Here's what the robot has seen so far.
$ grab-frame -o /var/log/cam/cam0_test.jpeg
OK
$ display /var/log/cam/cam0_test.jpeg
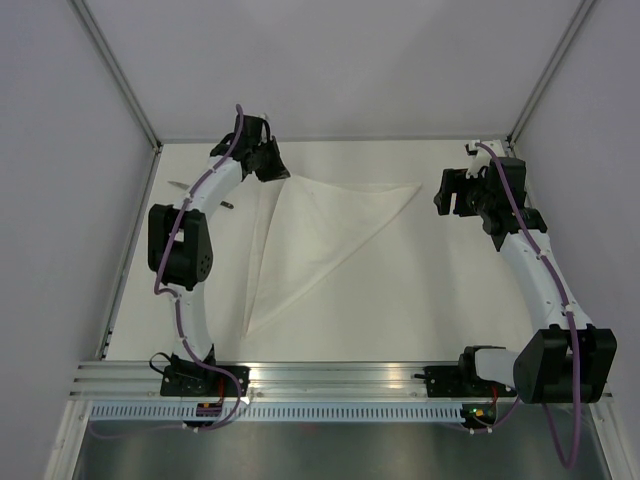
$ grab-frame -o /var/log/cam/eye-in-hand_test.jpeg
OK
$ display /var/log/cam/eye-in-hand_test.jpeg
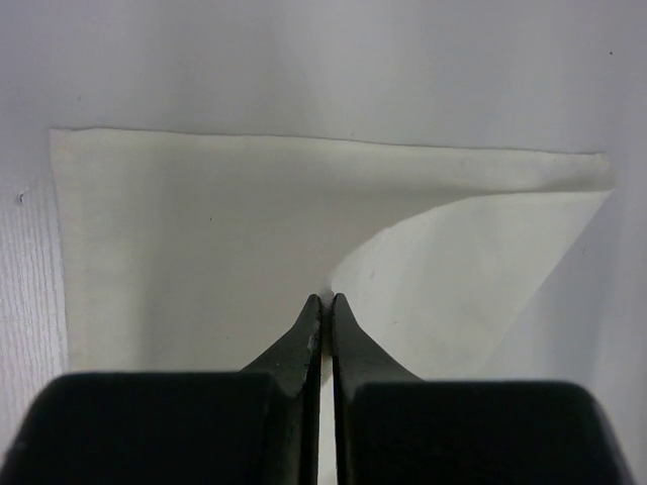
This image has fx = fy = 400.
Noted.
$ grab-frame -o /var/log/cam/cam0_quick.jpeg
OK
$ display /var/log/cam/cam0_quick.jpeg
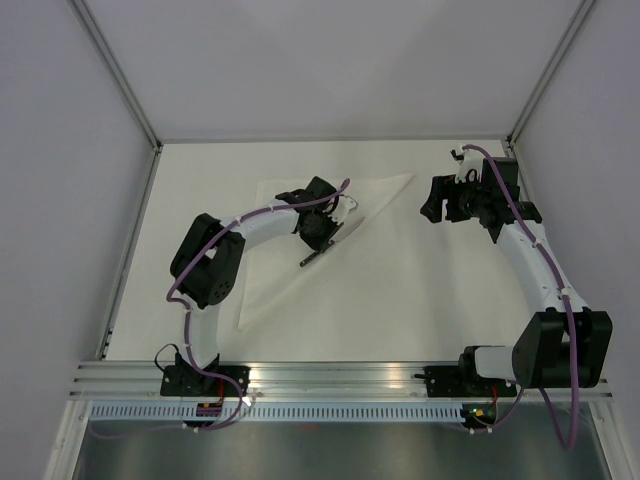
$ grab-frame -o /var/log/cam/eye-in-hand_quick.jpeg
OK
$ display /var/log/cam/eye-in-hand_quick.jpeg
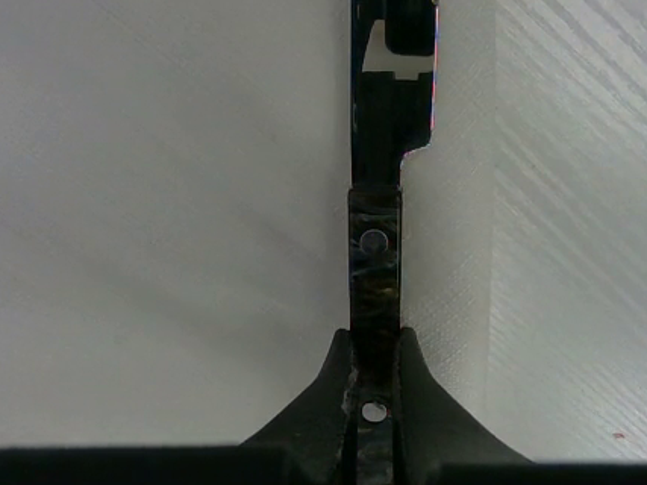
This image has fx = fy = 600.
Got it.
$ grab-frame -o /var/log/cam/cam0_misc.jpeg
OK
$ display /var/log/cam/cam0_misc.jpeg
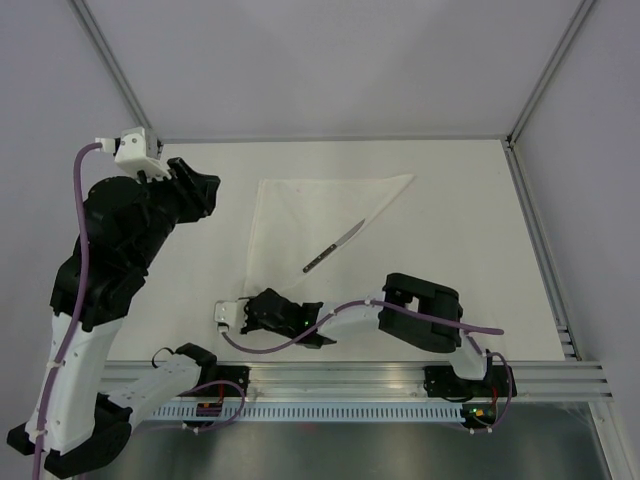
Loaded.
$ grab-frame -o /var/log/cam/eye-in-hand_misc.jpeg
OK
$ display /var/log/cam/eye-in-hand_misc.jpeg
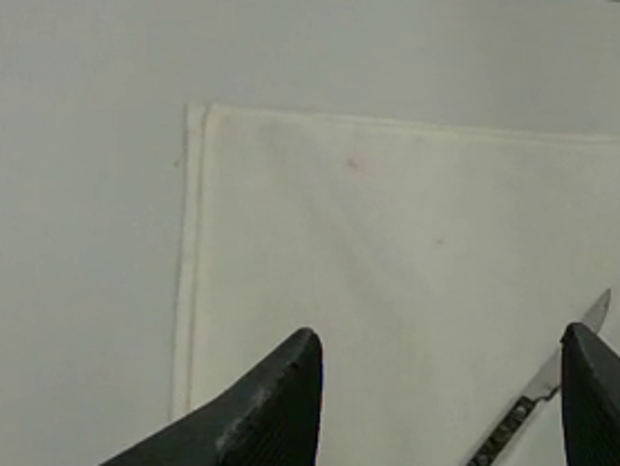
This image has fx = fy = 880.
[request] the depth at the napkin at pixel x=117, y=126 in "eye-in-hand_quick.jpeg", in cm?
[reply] 14.2 cm
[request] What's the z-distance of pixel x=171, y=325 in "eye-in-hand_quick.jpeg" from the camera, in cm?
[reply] 16.1 cm
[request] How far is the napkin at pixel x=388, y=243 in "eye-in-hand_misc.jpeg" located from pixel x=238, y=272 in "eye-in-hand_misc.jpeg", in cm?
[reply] 11.2 cm
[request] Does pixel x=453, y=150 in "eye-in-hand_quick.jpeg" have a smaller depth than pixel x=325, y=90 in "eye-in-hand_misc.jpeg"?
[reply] yes
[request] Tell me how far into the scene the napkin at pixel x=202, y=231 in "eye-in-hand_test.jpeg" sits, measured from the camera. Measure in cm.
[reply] 24.1 cm
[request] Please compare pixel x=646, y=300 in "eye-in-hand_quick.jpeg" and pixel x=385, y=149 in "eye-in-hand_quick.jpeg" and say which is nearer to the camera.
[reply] pixel x=385, y=149 in "eye-in-hand_quick.jpeg"
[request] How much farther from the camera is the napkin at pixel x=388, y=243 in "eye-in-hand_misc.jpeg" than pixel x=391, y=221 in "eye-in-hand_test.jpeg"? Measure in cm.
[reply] 34.2 cm
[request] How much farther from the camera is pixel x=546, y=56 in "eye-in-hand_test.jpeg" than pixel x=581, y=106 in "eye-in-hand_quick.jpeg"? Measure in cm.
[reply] 20.9 cm
